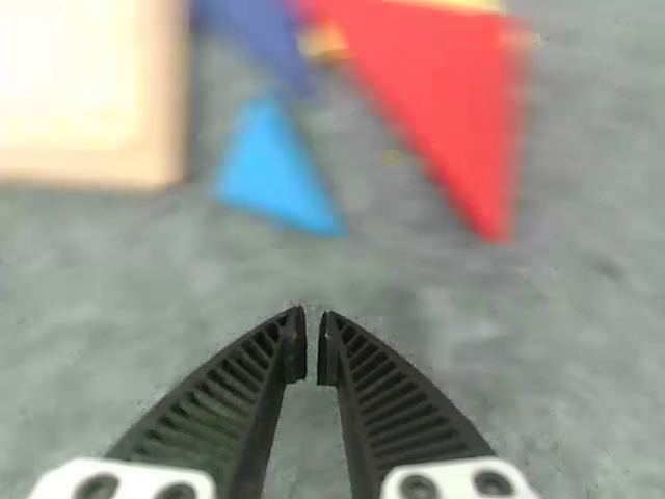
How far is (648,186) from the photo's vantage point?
165 mm

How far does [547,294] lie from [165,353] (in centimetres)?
12.0

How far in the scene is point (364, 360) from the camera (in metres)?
0.114

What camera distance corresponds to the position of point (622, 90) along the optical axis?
0.170 metres

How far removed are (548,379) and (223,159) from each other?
0.123 metres

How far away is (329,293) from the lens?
143 millimetres

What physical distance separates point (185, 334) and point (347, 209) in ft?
0.201

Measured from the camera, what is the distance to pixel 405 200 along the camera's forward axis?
151 mm

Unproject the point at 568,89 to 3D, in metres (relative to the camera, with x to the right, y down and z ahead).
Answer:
(0.080, -0.057, 0.167)

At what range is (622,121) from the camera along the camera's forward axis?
0.551ft

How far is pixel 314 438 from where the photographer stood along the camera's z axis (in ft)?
0.449

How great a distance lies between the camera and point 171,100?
139mm

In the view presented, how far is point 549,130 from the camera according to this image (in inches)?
6.42

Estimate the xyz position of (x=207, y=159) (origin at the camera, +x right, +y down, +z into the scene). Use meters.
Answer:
(-0.041, -0.028, 0.144)

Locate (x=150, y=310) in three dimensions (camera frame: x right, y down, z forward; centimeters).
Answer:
(-5.5, 1.7, 13.5)

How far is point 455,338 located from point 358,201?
53 millimetres

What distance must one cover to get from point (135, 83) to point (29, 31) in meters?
0.039

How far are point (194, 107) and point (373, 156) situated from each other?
58 mm
